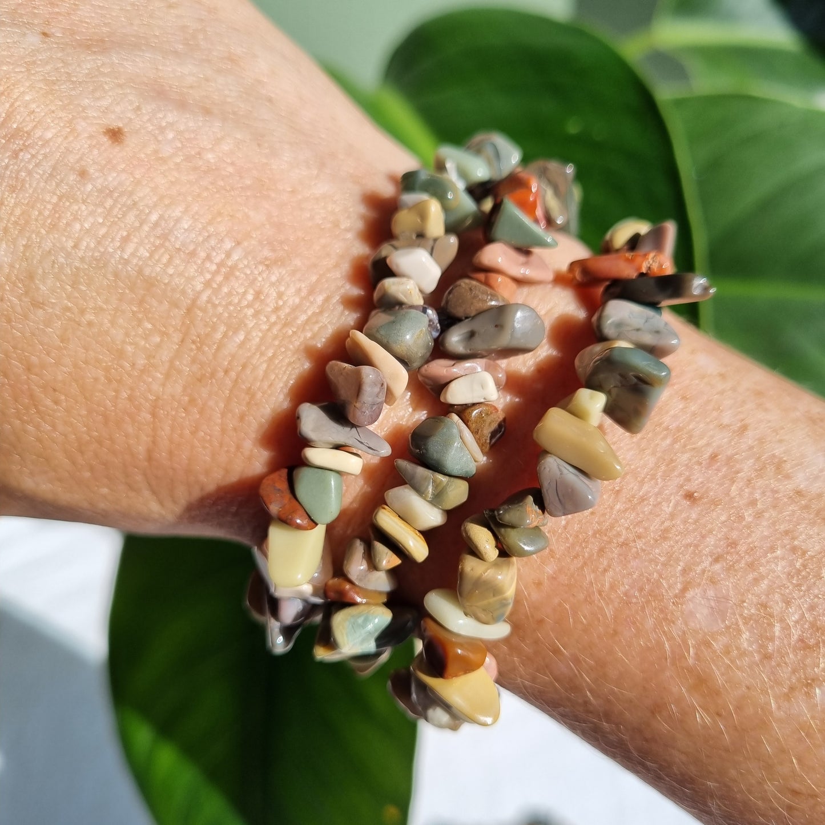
Operator: Ranking the green leaf at 548,108 and the polychrome jasper chip bracelet at 465,426 by distance from the camera, which comes out farther?
Robot: green leaf
Operator: How far from the camera would you say the stone chip bead at 661,289 is (inches)? Just the number.
Robot: 5.0
Operator: The length of the polychrome jasper chip bracelet at 465,426 is what (inches)? Just the number.
Robot: 2.5
